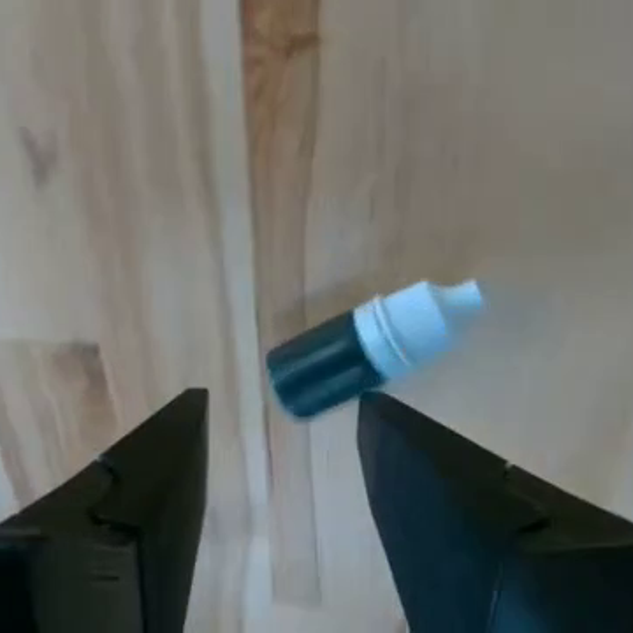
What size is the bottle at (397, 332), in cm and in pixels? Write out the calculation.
Real span ≈ 5.1 cm
Opposite edges: (275, 391), (479, 294)
Span in pixels = √((479 - 275)² + (391 - 294)²) = 226 px
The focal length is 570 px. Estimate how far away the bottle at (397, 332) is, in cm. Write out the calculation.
Distance = focal length · real span / span in pixels = 570 · 5.1 / 226 = 12.9 cm
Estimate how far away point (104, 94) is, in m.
0.124
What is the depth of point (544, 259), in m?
0.122
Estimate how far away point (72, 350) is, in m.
0.158
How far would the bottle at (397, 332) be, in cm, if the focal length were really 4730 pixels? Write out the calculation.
Distance = focal length · real span / span in pixels = 4730 · 5.1 / 226 = 106.7 cm
